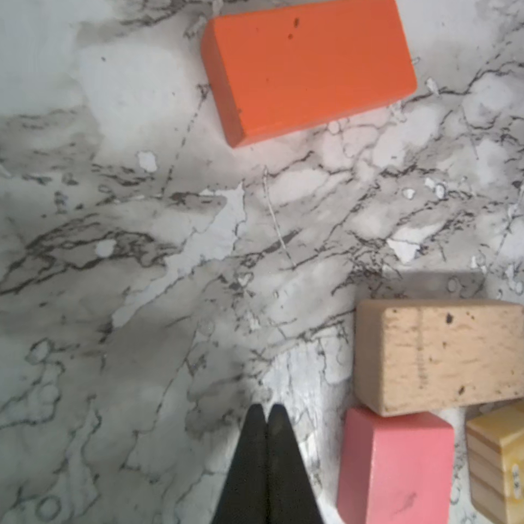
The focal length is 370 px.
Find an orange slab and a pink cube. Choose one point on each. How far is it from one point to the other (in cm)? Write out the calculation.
Orange slab: pixel (305, 65), depth ≈ 10.0 cm
Pink cube: pixel (396, 464), depth ≈ 10.5 cm
Difference in the image plane ≈ 10.8 cm
Depth difference = 10.5 - 10.0 = 0.5 cm
Total distance = √(difference in the image plane² + depth difference²) = √(10.8² + 0.5²) = 10.8 cm
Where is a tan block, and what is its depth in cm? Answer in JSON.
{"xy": [439, 353], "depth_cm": 11.2}
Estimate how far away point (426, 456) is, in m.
0.109
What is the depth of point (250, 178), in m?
0.108
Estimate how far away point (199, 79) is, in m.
0.105
